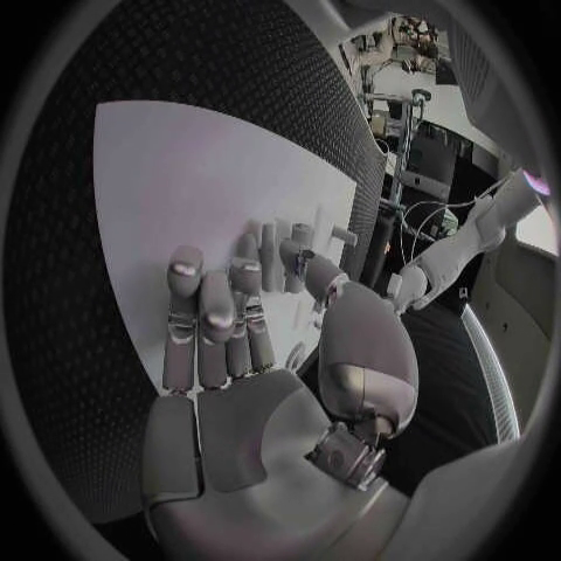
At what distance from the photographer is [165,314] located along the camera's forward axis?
101 millimetres

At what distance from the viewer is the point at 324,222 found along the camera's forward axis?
0.748 ft

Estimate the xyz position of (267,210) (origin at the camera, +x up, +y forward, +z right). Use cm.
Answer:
(5.3, 14.3, -0.9)

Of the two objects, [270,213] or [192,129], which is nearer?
[192,129]

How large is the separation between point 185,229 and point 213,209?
24 millimetres

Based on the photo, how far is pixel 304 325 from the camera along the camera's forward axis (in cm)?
30.6

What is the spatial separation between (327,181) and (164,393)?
0.287 meters

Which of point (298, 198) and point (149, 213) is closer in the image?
point (149, 213)

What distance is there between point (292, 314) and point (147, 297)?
0.675ft

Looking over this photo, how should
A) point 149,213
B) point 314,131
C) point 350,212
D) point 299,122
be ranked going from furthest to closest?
1. point 350,212
2. point 314,131
3. point 299,122
4. point 149,213

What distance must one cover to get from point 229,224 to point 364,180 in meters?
0.378

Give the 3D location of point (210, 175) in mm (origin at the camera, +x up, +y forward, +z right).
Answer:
(58, 95, -45)

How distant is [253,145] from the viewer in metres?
0.108

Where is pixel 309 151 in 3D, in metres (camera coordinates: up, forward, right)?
(0.119, 0.156, 0.038)

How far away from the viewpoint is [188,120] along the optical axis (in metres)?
0.070

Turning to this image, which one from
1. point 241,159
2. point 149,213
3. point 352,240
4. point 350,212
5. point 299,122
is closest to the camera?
point 149,213

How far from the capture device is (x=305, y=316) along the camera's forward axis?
29.2cm

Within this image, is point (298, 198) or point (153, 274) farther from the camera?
point (298, 198)

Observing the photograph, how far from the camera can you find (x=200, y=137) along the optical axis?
0.260 ft

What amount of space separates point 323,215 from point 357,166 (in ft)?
0.553

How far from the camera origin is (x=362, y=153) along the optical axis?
0.939ft

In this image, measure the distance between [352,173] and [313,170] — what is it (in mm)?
160

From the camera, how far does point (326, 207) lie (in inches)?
8.72
